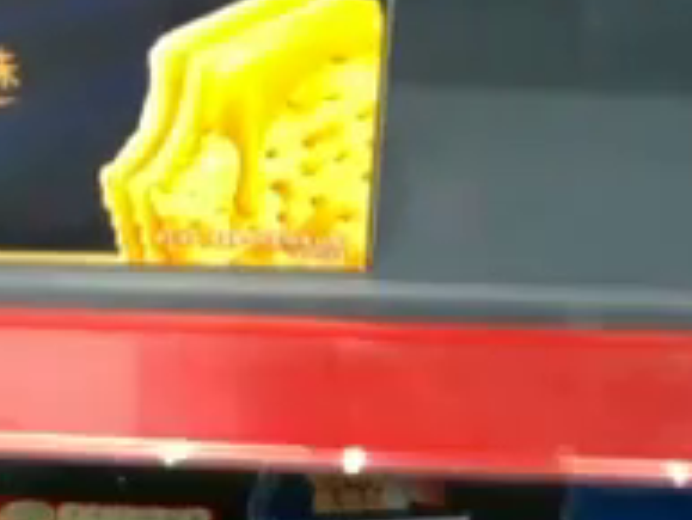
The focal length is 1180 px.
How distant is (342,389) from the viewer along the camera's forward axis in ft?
1.13

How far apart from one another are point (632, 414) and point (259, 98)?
140 millimetres

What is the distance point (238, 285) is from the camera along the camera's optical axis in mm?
350

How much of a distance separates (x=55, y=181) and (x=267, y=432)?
98 mm

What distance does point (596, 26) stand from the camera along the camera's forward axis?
509 mm

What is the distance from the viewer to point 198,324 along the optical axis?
33.8 centimetres

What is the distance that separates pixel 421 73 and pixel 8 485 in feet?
1.46

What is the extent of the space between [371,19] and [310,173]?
0.05 metres

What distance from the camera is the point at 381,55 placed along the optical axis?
325 mm

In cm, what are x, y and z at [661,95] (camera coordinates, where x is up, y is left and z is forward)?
(5.9, -11.5, 46.0)

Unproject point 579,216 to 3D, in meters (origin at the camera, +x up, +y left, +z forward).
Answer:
(0.012, -0.072, 0.386)

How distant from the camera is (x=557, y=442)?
350 mm

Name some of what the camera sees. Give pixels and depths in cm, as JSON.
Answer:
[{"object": "dark blue cracker box", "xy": [95, 52], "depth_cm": 32.1}]

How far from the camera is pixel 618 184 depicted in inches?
15.90

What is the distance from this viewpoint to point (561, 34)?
0.50m
